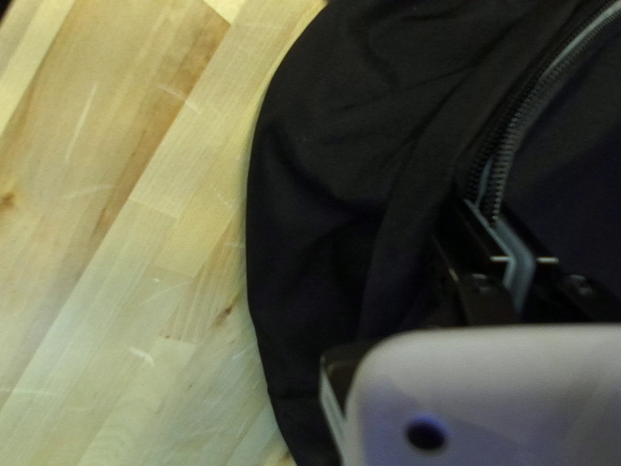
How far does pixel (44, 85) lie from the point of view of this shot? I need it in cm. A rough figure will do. 17 cm
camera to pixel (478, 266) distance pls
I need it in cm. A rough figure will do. 14 cm
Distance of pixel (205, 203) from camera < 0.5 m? Yes
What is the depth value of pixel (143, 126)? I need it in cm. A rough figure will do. 20 cm
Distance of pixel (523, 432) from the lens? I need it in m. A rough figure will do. 0.07 m
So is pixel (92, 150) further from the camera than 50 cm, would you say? No
